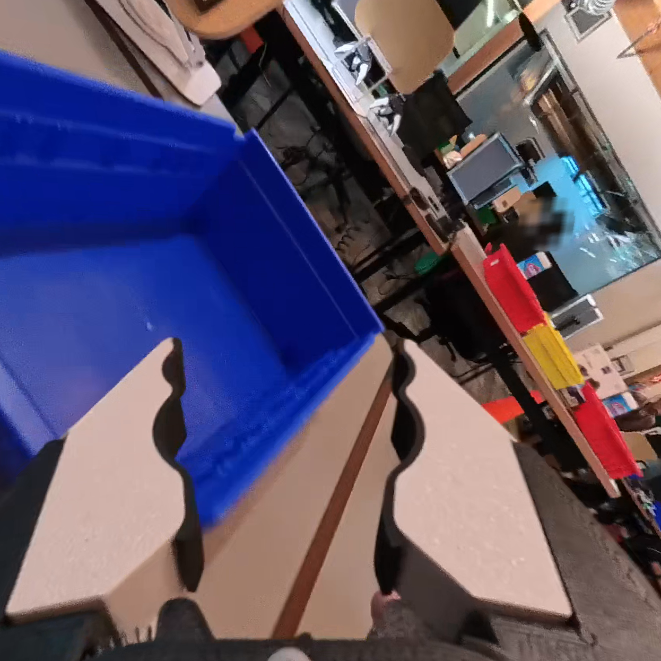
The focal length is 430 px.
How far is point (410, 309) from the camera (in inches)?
146.29

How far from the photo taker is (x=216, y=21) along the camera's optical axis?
0.447 meters

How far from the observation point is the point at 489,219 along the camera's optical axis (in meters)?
4.125

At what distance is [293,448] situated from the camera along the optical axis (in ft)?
1.218

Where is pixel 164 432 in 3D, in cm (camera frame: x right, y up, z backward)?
(-3.8, -2.3, -9.1)

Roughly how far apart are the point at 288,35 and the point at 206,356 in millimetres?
1737

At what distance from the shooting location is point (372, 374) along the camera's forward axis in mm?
590

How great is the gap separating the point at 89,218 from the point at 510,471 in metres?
0.327

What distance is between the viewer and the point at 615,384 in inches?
83.84

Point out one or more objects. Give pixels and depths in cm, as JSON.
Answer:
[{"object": "blue bin", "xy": [44, 254], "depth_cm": 26.7}]

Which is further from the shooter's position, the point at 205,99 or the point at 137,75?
the point at 205,99

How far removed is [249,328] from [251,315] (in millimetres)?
17

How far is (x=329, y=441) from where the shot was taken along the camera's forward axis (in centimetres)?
42.3

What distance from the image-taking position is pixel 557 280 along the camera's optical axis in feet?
8.342

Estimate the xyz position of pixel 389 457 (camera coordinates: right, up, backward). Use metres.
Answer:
(0.072, -0.160, -0.521)

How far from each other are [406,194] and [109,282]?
4.852 feet
